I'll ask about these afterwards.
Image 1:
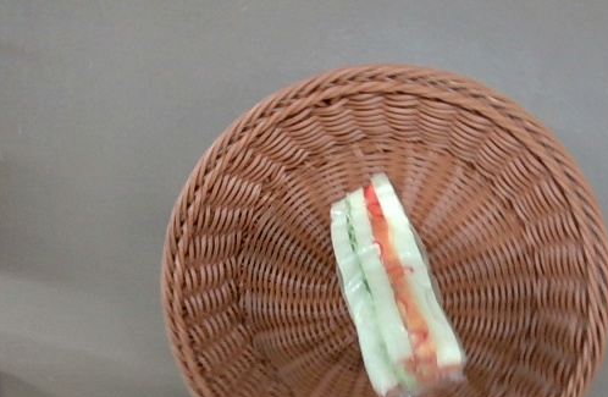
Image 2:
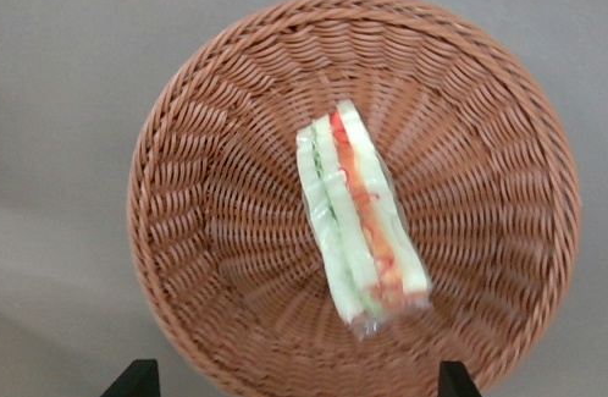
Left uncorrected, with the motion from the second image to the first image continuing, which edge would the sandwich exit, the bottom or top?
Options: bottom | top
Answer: bottom
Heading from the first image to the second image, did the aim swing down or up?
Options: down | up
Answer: down
